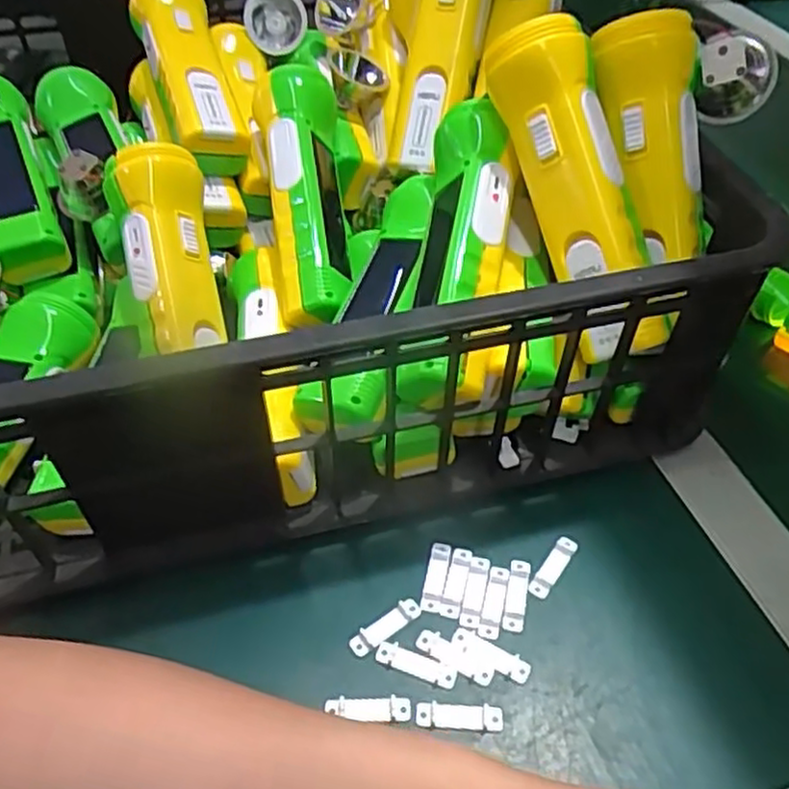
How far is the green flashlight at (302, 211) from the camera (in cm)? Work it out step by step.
Endpoints: (289, 63), (324, 323)
True size ≈ 15.7 cm
Apparent size = √((324 − 289)² + (323 − 63)²) = 262 px
Focal length ≈ 720 px
Depth = focal length × true size ÷ apparent size = 720 × 15.7 ÷ 262 = 43.1 cm
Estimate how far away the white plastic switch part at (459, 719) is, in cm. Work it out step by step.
Endpoints: (415, 714), (503, 719)
True size ≈ 3.8 cm
Apparent size = √((503 − 415)² + (719 − 714)²) = 88 px
Depth = focal length × true size ÷ apparent size = 720 × 3.8 ÷ 88 = 31.1 cm
